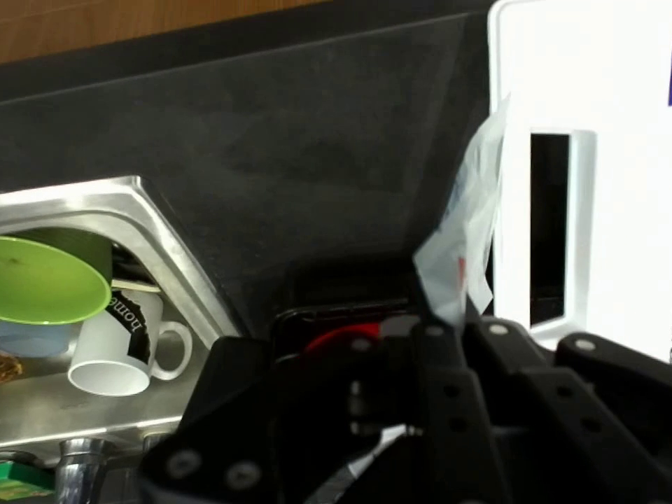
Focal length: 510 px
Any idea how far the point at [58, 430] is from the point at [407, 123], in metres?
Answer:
~0.567 m
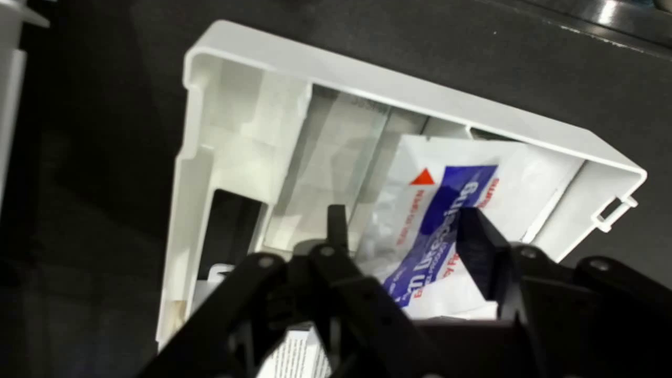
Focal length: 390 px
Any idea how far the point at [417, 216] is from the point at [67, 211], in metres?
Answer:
~0.191 m
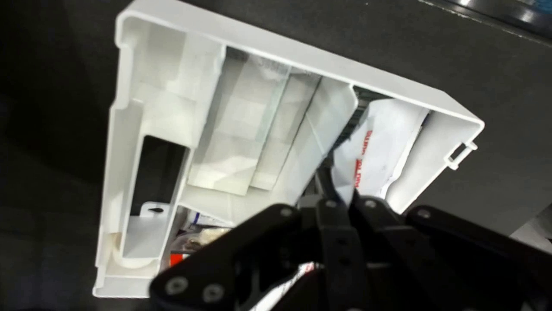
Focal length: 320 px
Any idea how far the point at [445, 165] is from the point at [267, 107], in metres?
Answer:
~0.119 m
